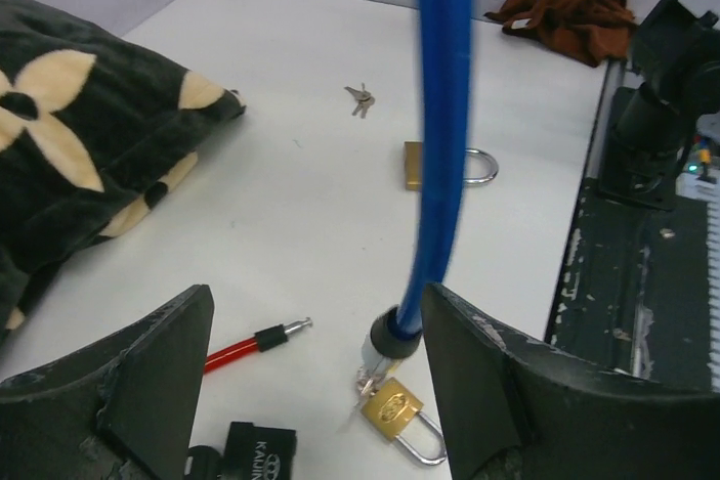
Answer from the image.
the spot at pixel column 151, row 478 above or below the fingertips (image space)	Below.
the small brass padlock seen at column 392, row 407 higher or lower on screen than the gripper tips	Lower.
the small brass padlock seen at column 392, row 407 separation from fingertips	0.215 m.
